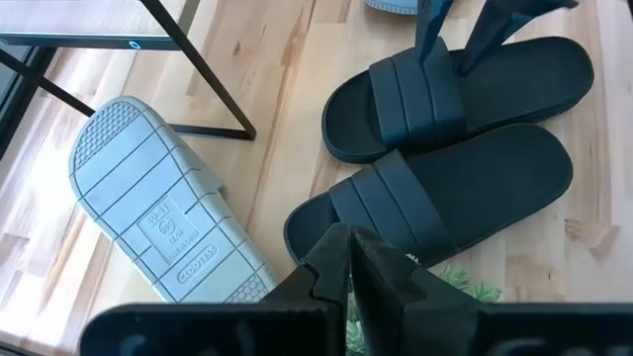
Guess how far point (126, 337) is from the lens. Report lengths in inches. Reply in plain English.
Maybe 1.4 inches.

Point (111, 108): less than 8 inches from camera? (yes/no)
No.

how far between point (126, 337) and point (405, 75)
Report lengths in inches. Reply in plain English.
The distance is about 10.9 inches.

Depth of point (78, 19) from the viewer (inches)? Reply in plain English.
Point (78, 19) sits about 9.0 inches away.

